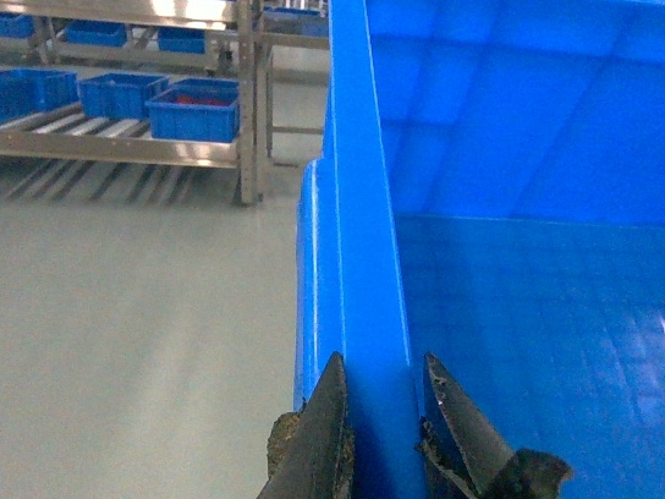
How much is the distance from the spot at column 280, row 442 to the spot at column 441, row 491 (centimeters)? 2.8 cm.
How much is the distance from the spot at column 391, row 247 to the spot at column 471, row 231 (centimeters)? 22.6 cm.
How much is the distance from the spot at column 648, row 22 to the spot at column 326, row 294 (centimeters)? 20.1 cm.
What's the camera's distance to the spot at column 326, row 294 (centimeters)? 12.5 cm.
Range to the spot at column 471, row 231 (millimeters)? 329 mm.
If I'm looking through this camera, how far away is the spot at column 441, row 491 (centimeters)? 7.6 cm.
